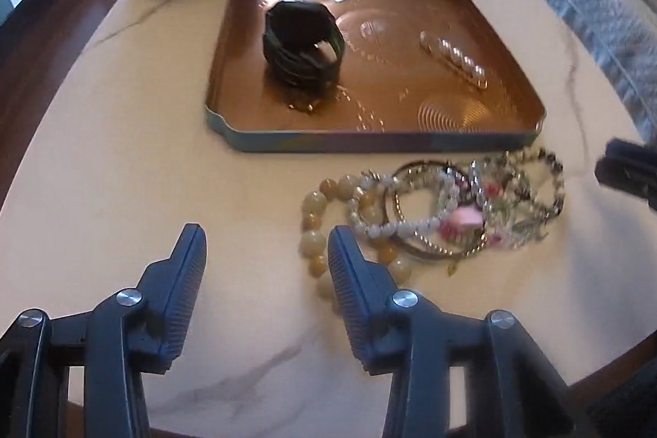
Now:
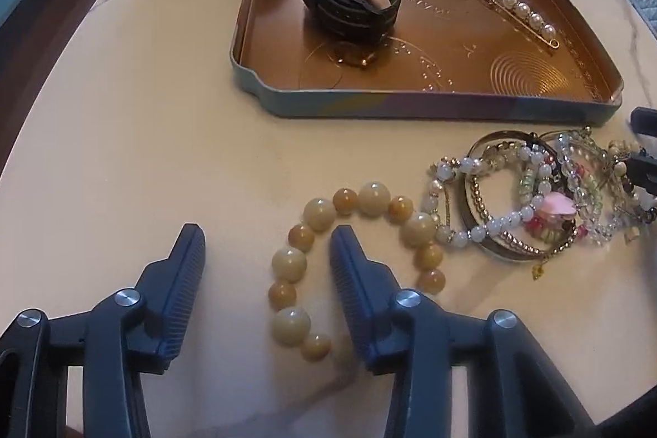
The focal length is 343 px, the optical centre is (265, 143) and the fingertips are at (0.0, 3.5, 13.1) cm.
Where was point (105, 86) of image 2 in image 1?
[100, 121]
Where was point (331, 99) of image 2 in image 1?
[283, 138]
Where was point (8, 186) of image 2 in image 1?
[15, 201]
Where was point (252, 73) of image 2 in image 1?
[220, 117]
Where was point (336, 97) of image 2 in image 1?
[287, 136]
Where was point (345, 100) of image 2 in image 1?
[294, 139]
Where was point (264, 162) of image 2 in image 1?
[230, 186]
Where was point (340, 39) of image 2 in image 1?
[292, 87]
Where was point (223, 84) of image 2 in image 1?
[197, 124]
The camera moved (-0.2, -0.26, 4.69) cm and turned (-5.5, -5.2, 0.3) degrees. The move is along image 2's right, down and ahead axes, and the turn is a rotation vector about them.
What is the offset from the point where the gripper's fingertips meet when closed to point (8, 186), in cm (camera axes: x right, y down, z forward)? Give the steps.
Match in image 1: (15, 201)
Lens distortion: large, but it mostly cancels out here
Without the rotation = (15, 201) rotated by (5.5, 5.2, -0.3) degrees = (62, 166)
Parallax in x = 62 − 8 = 54 px
Pixels from centre = 62 − 265 = -203 px
Depth = (focal length × move right − pixels from centre × move ahead) / parallax = (343 × (-0.2) − (-203) × 4.69) / 54 = (-68.6 − (-952.07)) / 54 = 883.47 / 54 = 16.4 cm
Right of the camera ≈ -15.6 cm
Down from the camera ≈ 2.6 cm
Offset = (right, down, depth) − fingertips = (-15.6, 2.6, 16.4) − (0.0, 3.5, 13.1) = (-15.6, -0.9, 3.3) cm
Between the fingers? no
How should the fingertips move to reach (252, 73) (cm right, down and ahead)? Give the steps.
Match in image 1: (220, 117)
Lens distortion: too large to triangulate
Depth by eye ≈ 15.8 cm
Right of the camera = (x − centre x) × depth / focal length = (252 − 265) × 15.8 / 343 = -0.6 cm
Down from the camera = (y − centre y) × depth / focal length = (73 − 143) × 15.8 / 343 = -3.2 cm
Offset = (right, down, depth) − fingertips = (-0.6, -3.2, 15.8) − (0.0, 3.5, 13.1) = (-0.6, -6.7, 2.7) cm
Between the fingers? no
